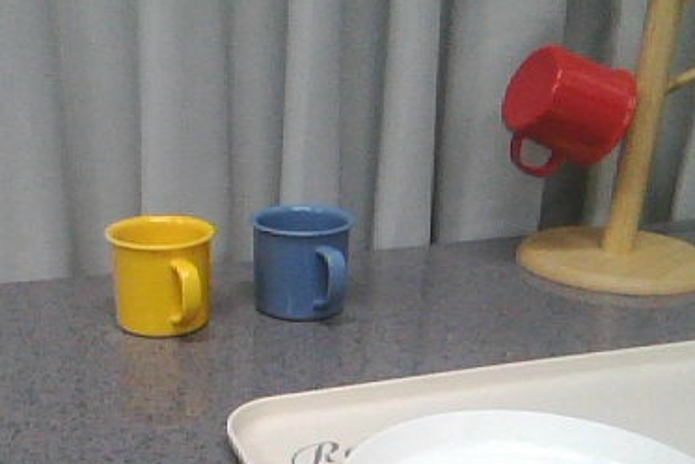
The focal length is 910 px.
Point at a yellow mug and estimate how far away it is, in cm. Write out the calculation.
Position in the image: (159, 250)
Edge pixels: (114, 275), (209, 275)
Apparent size = 209 - 114 = 95 px
Real size ≈ 6.7 cm
Depth = focal length · real size / apparent size = 910 · 6.7 / 95 = 64.2 cm
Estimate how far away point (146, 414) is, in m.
0.54
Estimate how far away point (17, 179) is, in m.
0.73
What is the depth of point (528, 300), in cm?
70.8
